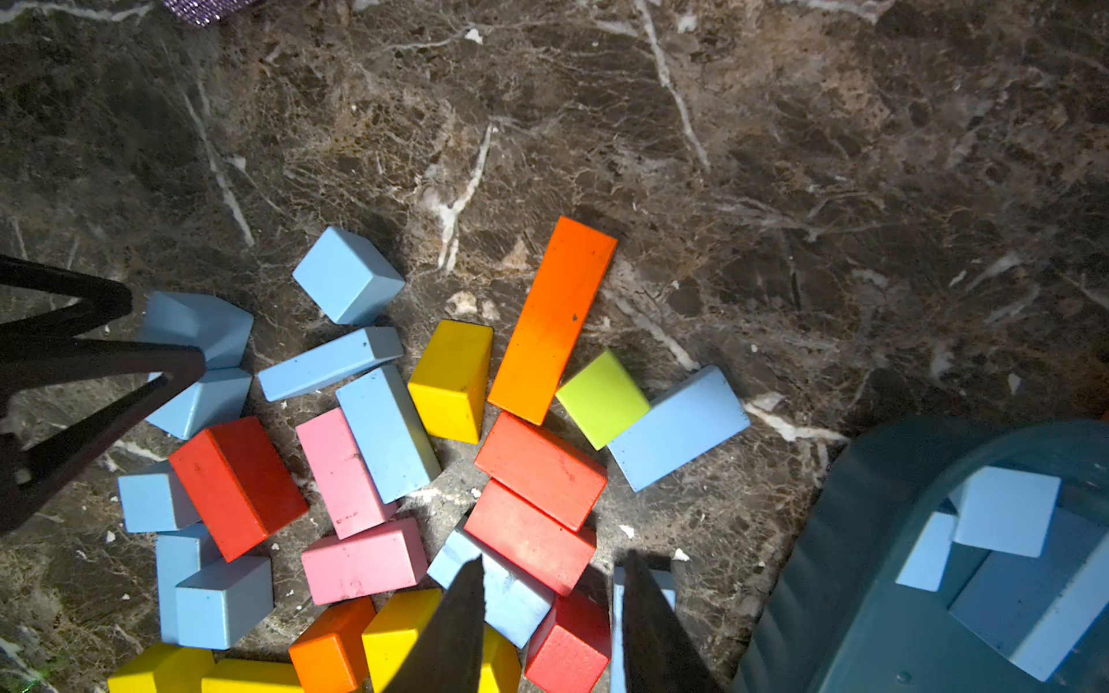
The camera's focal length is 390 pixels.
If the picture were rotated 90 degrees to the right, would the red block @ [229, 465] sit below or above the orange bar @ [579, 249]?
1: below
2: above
2
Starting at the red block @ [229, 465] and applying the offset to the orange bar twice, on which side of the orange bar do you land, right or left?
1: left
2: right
2
